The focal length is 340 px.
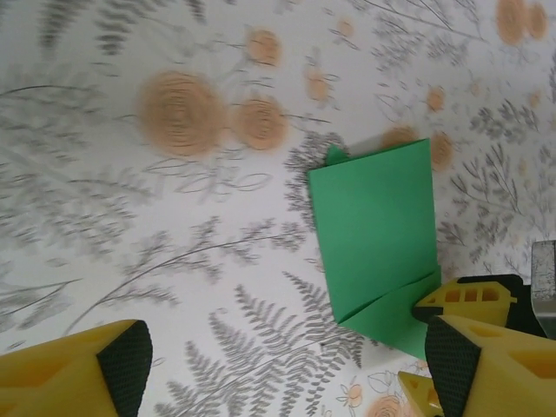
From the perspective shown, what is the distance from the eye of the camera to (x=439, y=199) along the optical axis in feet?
0.842

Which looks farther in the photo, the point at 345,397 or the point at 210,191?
the point at 345,397

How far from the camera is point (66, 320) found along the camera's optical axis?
0.145 meters

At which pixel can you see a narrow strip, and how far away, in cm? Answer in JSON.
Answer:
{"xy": [373, 234], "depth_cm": 22.0}

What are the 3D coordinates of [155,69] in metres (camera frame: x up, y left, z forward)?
(0.064, 0.057, 0.153)

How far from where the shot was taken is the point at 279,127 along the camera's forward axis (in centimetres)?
18.6

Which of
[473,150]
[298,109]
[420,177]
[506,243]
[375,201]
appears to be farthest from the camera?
[506,243]

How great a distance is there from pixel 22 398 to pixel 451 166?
0.908 ft

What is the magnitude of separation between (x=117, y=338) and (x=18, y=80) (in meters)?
0.115

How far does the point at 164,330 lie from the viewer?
166mm

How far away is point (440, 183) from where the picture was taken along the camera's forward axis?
25.6cm

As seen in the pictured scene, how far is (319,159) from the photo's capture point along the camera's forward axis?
201 millimetres

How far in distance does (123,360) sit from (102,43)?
12.9cm

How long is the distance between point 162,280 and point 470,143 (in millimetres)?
251

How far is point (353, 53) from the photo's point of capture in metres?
0.205

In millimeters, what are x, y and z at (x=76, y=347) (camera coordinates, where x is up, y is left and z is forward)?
(-30, 45, 73)

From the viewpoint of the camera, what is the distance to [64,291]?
0.144m

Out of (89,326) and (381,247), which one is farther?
(381,247)
